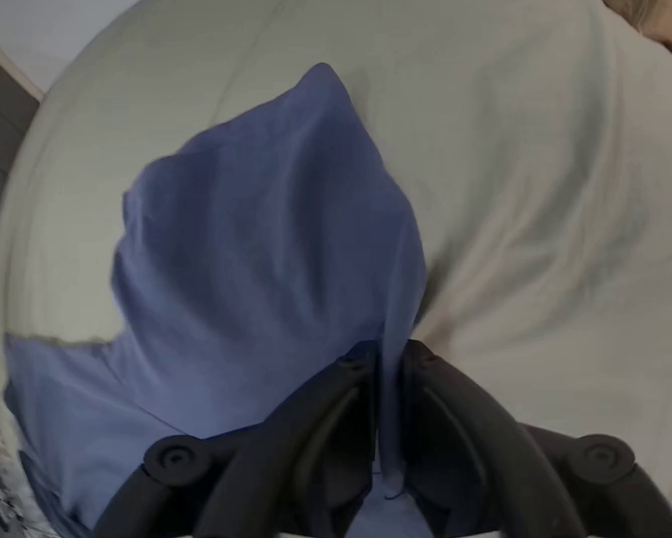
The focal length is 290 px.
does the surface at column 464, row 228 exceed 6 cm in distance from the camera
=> Yes.
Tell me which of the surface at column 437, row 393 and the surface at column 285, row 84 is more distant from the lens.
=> surface at column 285, row 84
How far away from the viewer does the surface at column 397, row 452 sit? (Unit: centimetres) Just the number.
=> 9.0
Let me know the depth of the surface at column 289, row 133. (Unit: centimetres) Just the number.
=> 14.0
